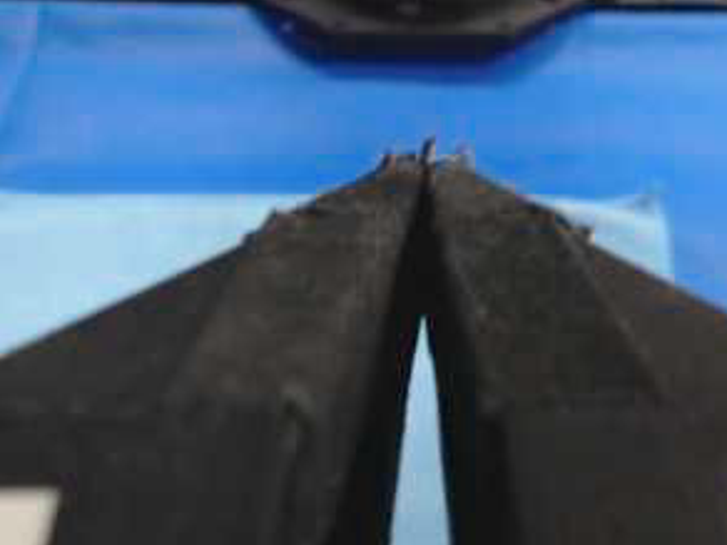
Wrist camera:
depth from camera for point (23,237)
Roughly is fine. 5 inches
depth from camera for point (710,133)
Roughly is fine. 29 inches
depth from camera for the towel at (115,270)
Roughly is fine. 25 inches
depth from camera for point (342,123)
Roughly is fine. 29 inches
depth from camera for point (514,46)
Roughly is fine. 31 inches
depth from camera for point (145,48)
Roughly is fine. 31 inches
